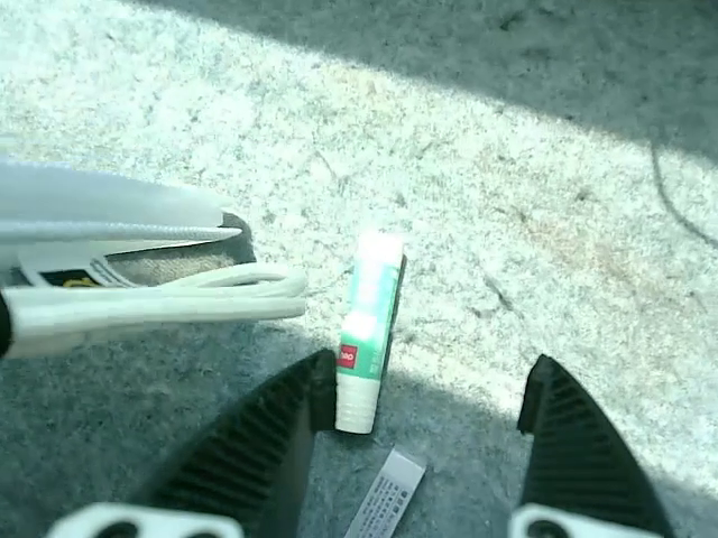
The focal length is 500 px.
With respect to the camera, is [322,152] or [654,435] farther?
[322,152]

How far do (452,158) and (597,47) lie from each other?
3.46 inches

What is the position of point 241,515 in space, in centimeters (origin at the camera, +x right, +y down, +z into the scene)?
(-2.0, 3.8, 7.9)

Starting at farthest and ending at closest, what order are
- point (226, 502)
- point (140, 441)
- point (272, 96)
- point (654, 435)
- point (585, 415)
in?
point (272, 96) > point (140, 441) > point (654, 435) > point (585, 415) > point (226, 502)

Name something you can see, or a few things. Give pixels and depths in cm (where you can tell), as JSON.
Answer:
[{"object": "little green-and-white tube", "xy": [365, 330], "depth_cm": 21.0}, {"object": "carpet", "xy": [539, 202], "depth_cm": 22.9}, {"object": "pouch", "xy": [102, 206]}]

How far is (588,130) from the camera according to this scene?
234 millimetres

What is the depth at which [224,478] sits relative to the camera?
0.279 feet

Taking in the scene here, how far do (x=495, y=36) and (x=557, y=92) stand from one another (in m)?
0.042

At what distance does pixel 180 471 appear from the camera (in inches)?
3.30

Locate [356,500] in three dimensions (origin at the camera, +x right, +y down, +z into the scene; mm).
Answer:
(-7, 97, 212)

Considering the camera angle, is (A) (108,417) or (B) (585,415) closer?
(B) (585,415)

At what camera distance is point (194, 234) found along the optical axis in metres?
0.211

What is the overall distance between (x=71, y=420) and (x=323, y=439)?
11.8cm

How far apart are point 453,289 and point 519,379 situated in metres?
0.047

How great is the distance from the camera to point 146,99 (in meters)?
0.267

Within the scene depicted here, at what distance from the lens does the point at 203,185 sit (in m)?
0.252

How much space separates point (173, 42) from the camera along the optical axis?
0.894 ft

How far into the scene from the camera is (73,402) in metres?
0.235
